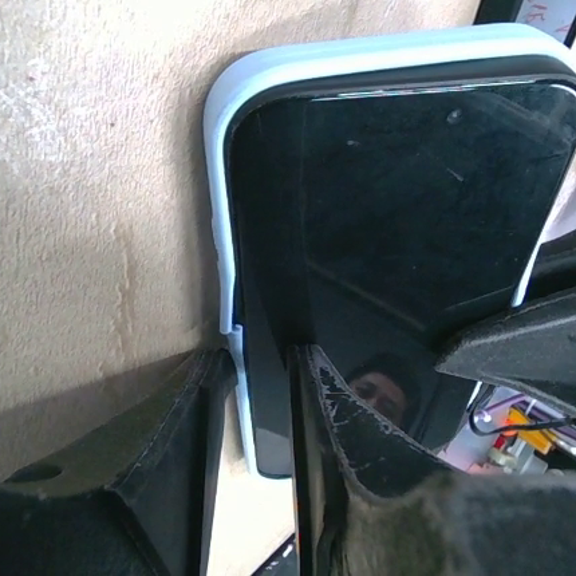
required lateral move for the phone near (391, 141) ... right
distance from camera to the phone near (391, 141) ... 112 millimetres
